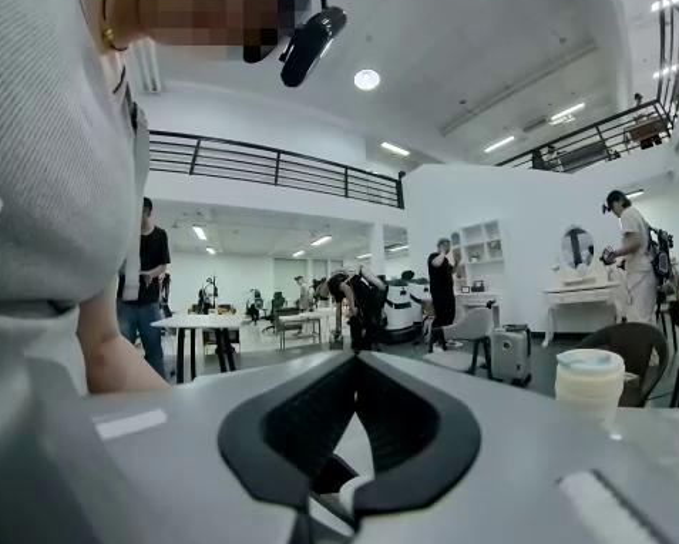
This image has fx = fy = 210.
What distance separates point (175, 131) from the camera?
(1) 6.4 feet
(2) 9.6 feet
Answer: (2) 9.6 feet
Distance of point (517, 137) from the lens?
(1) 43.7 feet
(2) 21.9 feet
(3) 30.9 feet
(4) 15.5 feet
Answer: (4) 15.5 feet
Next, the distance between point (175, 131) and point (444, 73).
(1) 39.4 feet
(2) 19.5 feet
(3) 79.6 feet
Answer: (2) 19.5 feet
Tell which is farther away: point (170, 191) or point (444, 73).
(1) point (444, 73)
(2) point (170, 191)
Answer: (1) point (444, 73)
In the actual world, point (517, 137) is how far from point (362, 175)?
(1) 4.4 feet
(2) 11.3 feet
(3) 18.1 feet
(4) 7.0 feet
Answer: (3) 18.1 feet
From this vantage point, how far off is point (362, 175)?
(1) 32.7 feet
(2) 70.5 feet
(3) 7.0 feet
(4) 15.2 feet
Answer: (4) 15.2 feet
